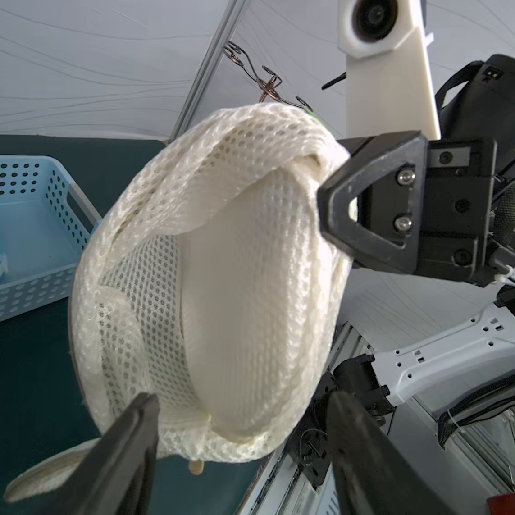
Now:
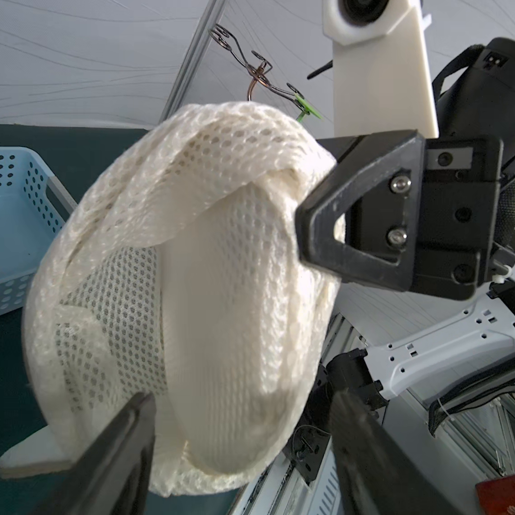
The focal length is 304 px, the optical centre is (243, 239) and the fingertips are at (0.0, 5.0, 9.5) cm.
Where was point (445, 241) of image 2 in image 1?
[446, 230]
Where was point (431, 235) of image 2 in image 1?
[433, 225]
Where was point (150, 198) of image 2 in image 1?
[187, 186]
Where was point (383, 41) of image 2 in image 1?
[391, 55]
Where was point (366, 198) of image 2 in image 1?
[375, 189]
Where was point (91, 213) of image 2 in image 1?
[137, 196]
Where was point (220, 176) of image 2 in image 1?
[253, 163]
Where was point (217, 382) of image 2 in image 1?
[244, 348]
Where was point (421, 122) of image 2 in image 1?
[425, 125]
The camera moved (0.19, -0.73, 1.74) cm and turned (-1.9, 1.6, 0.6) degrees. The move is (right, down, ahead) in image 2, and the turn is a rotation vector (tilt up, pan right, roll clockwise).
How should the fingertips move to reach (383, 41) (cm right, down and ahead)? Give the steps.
Same point in image 1: (391, 55)
Lens distortion: small
With the camera's turn undone = (391, 55) rotated by (1.9, -1.6, -0.6) degrees = (382, 42)
Disparity in x = 382 - 383 = -1 px, too small to triangulate
Depth by eye ≈ 13.3 cm
Right of the camera ≈ 6.1 cm
Down from the camera ≈ -8.1 cm
Offset = (right, down, depth) - fingertips = (6.1, -8.1, 13.3) - (0.0, 5.0, 9.5) = (6.1, -13.1, 3.8) cm
Between the fingers? no
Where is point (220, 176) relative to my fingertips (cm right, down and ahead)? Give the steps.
Same point in image 1: (253, 163)
Lens distortion: small, but non-square pixels can throw off triangulation
Depth by eye ≈ 9.1 cm
Right of the camera = (x - centre x) × depth / focal length = (220 - 243) × 9.1 / 304 = -0.7 cm
Down from the camera = (y - centre y) × depth / focal length = (176 - 239) × 9.1 / 304 = -1.9 cm
Offset = (right, down, depth) - fingertips = (-0.7, -1.9, 9.1) - (0.0, 5.0, 9.5) = (-0.7, -6.9, -0.4) cm
Between the fingers? no
